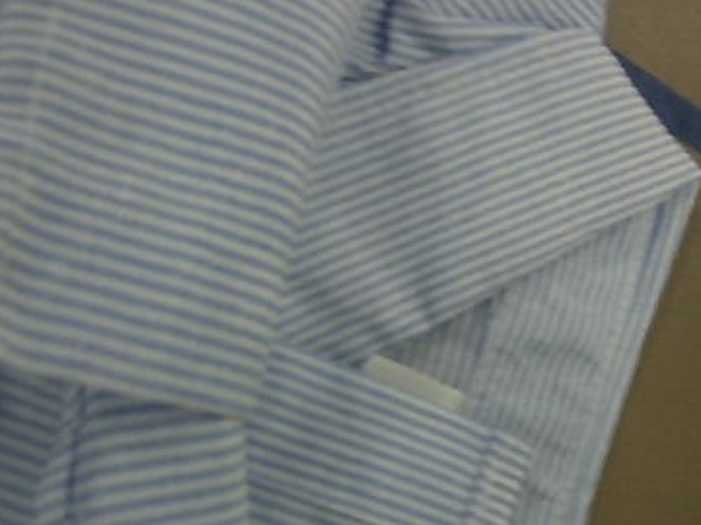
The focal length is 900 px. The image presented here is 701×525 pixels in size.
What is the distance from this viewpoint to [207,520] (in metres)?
0.144

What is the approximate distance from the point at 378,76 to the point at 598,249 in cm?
6.1

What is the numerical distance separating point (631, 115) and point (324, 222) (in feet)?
0.244

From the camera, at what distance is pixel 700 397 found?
0.655 ft

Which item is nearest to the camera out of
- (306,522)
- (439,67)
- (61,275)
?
(61,275)

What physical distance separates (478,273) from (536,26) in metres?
0.055

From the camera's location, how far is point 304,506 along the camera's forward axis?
0.161m

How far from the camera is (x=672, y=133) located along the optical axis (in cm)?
20.6

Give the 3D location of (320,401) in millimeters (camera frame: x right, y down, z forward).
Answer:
(-6, 26, 166)

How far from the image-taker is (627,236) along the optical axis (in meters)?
0.197

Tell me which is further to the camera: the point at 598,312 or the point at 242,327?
the point at 598,312

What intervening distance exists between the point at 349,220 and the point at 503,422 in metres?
0.052

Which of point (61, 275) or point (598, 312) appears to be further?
point (598, 312)

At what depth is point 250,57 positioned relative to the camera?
0.154 meters

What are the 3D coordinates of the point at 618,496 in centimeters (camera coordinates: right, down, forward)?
(5.9, 5.1, 19.0)

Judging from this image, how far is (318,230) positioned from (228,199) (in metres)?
0.026

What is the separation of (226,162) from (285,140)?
11mm

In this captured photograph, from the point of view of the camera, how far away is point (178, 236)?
0.145 metres

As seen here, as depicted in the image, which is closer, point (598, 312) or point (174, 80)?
point (174, 80)

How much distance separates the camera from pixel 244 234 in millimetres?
149

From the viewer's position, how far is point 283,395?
0.164 m

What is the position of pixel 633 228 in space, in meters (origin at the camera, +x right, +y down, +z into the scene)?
(0.063, -0.008, 0.198)

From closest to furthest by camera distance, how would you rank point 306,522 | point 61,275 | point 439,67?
point 61,275 < point 306,522 < point 439,67
